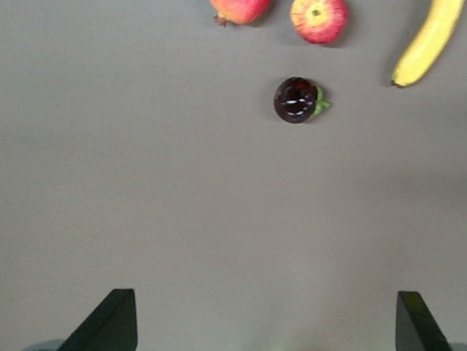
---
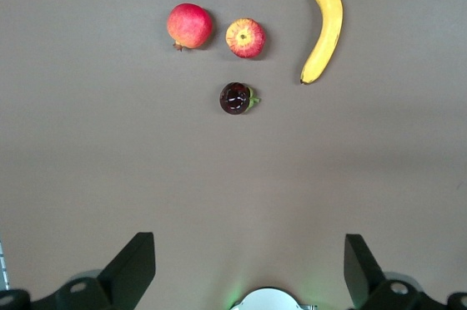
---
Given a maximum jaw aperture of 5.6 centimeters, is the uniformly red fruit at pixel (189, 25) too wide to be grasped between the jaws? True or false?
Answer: True.
